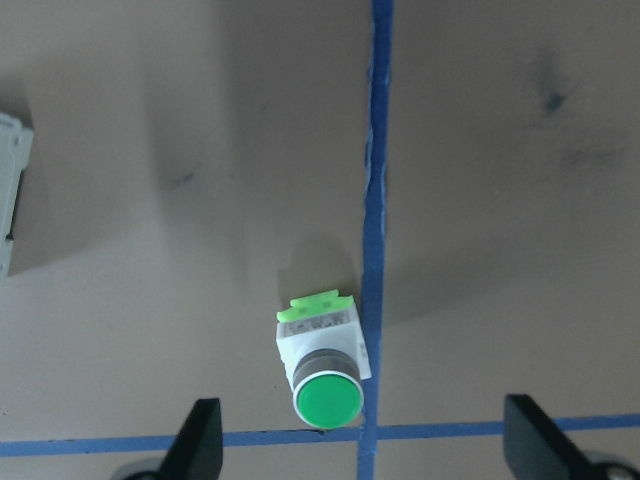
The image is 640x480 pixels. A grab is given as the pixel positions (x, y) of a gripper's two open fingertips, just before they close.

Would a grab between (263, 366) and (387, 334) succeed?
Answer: Yes

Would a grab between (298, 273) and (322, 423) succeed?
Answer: Yes

